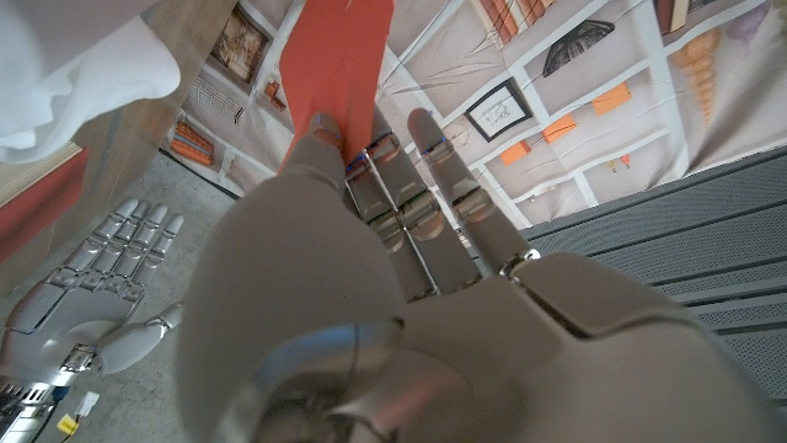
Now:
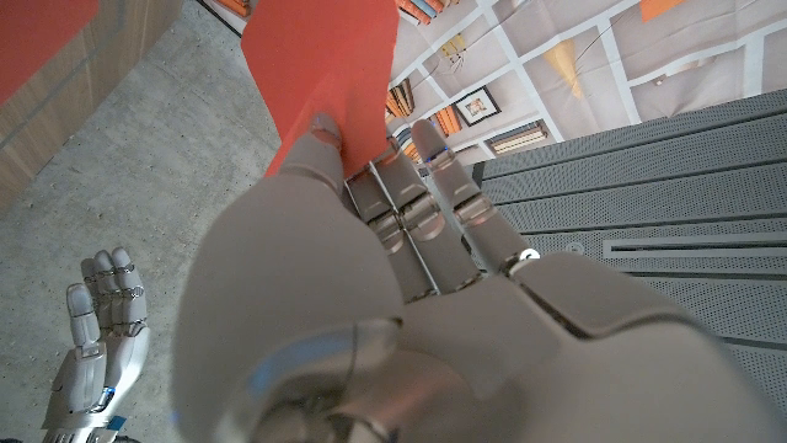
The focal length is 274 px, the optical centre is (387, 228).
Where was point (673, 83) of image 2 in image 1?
[541, 199]
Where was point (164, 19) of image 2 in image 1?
[134, 174]
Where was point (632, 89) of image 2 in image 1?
[517, 204]
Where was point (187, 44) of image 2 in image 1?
[153, 189]
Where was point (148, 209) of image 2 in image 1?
hidden
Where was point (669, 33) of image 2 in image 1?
[525, 171]
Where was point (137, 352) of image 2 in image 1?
out of view
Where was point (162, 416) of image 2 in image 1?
out of view
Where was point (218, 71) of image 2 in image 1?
[180, 208]
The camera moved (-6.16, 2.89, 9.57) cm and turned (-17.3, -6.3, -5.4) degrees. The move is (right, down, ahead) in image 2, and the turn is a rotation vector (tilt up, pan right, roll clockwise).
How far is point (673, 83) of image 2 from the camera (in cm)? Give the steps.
Match in image 1: (541, 199)
Lens distortion: small, but non-square pixels can throw off triangulation
Depth ≈ 54.8 cm
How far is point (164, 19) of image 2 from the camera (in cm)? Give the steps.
Match in image 1: (134, 174)
Lens distortion: small, but non-square pixels can throw off triangulation
Depth ≈ 66.3 cm
